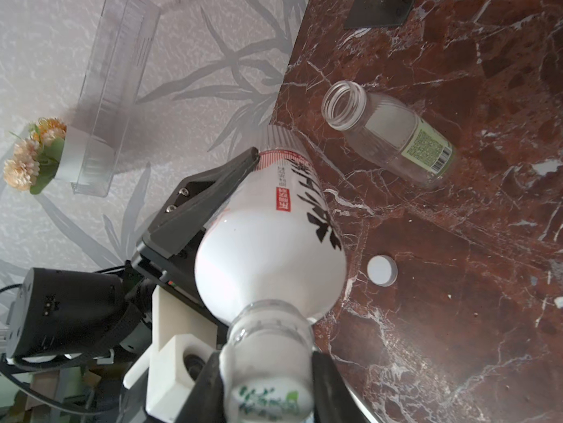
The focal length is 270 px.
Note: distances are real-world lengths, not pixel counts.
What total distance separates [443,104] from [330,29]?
1.063 ft

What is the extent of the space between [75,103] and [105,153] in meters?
0.138

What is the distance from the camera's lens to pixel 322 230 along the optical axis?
0.125 m

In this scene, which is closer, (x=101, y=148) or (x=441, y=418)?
(x=441, y=418)

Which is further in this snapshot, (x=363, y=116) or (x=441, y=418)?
(x=441, y=418)

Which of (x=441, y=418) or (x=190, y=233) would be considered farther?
(x=441, y=418)

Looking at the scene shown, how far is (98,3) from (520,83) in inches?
27.29

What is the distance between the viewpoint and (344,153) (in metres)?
0.497

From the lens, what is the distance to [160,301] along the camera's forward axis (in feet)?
0.558

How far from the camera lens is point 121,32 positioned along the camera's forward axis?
535mm

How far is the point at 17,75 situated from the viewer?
47.7 cm

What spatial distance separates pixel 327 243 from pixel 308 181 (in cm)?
3.9

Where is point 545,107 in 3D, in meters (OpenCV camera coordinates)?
(0.273, -0.101, 0.298)

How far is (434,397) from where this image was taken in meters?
0.331

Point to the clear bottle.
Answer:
(388, 138)

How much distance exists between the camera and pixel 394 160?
0.959ft

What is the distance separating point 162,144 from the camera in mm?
654

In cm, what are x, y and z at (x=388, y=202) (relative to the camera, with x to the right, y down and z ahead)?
(15.7, -1.2, 41.7)
